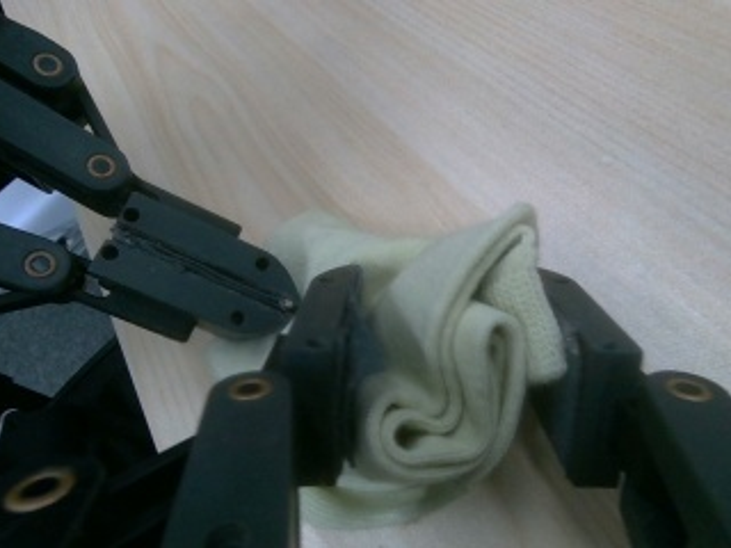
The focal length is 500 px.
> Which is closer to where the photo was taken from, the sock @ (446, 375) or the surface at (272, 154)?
The sock @ (446, 375)
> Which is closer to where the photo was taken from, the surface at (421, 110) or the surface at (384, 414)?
The surface at (384, 414)
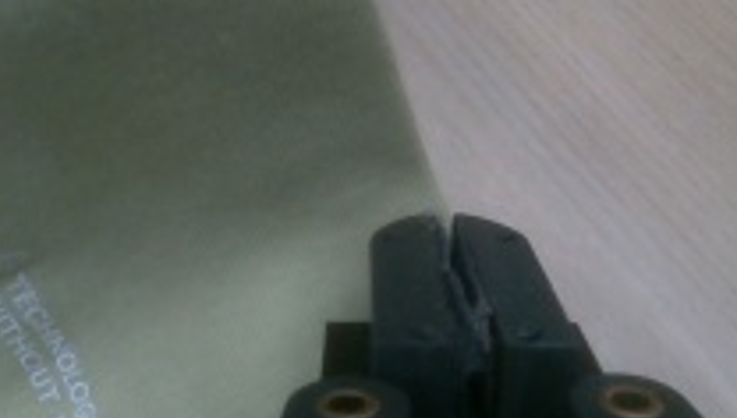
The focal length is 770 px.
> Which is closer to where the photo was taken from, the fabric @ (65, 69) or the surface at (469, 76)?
The fabric @ (65, 69)
